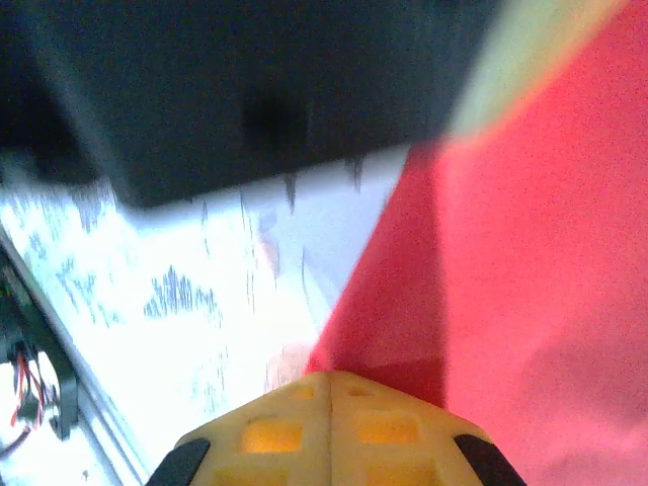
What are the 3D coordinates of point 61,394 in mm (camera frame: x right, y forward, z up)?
(-181, 266, -103)

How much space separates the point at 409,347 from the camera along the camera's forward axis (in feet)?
0.268

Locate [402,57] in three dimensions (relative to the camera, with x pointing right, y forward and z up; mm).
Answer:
(6, 32, 15)

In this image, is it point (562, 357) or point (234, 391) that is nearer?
point (562, 357)

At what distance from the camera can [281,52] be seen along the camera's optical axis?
30 millimetres

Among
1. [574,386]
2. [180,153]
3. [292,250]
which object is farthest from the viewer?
[292,250]

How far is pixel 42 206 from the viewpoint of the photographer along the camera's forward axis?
232 millimetres

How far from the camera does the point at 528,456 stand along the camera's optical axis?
0.228 feet

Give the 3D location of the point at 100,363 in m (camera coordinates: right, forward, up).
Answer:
(-0.127, 0.219, -0.068)

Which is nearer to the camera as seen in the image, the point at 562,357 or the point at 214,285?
the point at 562,357

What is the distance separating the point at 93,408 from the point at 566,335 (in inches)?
10.88

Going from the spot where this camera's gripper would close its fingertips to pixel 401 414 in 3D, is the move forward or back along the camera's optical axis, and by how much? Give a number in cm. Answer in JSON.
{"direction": "back", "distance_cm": 2.3}

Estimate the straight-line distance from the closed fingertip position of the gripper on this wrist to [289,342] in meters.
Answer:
0.020

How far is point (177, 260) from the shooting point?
0.451ft

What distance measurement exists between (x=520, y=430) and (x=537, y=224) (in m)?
0.037

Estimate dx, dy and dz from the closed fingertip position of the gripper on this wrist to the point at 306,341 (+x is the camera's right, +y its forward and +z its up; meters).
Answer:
(-0.007, 0.009, 0.010)

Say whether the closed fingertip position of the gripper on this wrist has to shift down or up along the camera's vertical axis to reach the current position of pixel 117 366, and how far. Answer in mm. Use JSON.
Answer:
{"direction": "down", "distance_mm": 28}

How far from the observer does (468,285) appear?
0.071 m

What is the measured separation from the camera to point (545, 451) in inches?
2.65

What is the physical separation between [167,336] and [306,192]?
9.9 cm

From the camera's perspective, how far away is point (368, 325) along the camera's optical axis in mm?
88

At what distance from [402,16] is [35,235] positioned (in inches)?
11.68

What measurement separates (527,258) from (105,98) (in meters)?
0.061

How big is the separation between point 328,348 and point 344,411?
0.087 feet

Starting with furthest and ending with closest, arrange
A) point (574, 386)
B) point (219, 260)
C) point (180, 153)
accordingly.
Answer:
point (219, 260) → point (574, 386) → point (180, 153)

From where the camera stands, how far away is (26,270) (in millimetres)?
290

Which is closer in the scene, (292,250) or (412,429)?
(412,429)
